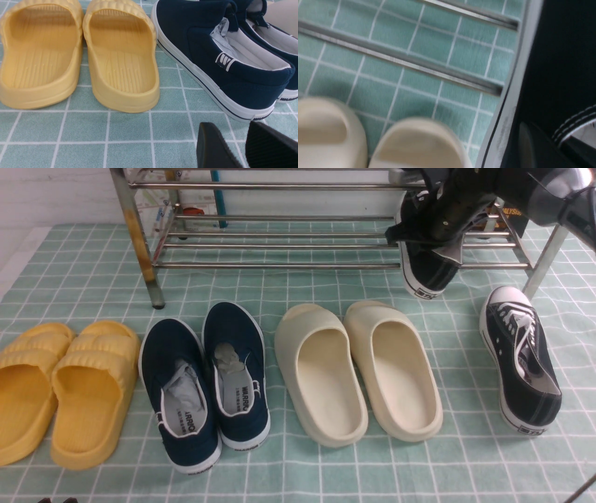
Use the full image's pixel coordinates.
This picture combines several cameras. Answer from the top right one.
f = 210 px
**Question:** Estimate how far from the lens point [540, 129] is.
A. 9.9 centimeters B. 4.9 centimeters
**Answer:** A

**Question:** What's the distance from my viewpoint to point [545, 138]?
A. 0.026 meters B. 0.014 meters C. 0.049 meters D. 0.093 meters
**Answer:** D

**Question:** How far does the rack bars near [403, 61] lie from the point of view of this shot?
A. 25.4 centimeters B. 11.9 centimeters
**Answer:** A

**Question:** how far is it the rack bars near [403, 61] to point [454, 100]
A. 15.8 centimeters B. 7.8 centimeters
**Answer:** B

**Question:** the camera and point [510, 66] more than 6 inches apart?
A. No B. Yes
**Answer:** B

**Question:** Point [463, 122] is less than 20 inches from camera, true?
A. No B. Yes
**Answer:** B

